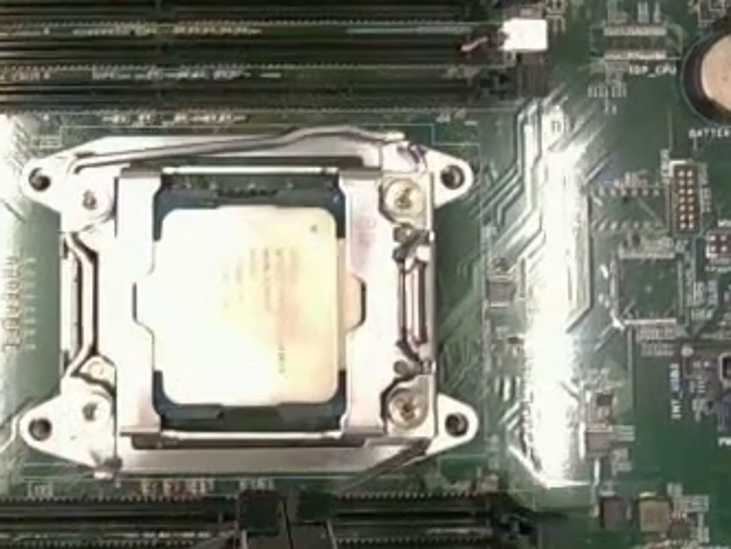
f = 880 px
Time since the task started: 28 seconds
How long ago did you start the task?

28 seconds ago

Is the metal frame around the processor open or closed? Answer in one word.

Closed

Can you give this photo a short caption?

A processor sits in a metal-framed socket on a green circuit board, with long dark slots above and below it.

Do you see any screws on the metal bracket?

Yes, there are screws near the corners of the bracket.

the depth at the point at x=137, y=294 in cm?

Its depth is about 18.8 cm.

